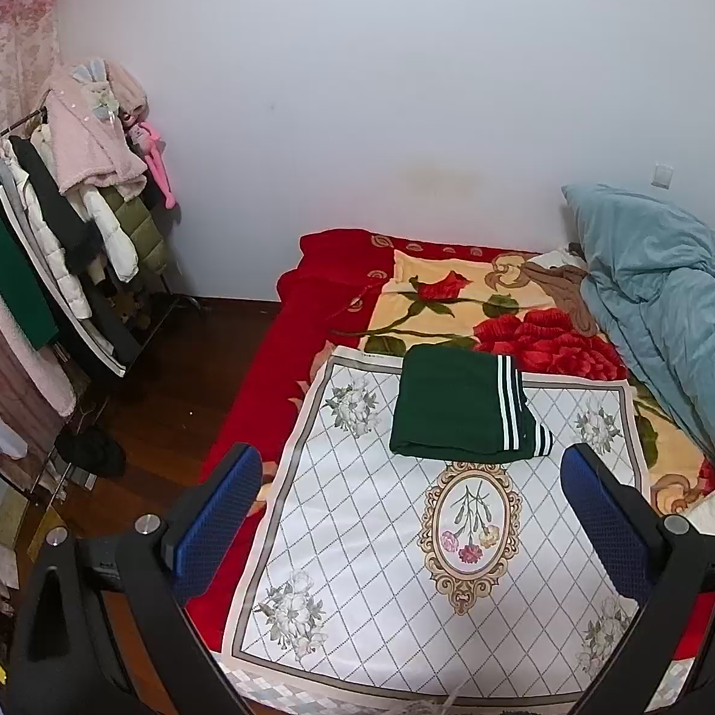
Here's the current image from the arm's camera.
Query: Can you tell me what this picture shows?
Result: A two-fingered gripper is held over a bed spread with patterned covers and a folded green garment, with a rack of hanging clothes to the left and a blue pillow or quilt to the right.
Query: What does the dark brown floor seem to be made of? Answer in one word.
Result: Wood
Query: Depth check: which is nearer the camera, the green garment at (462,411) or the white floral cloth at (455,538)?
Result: white floral cloth
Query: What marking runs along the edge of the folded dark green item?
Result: It has white stripes running along it.
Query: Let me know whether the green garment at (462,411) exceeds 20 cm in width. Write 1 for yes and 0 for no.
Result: 1
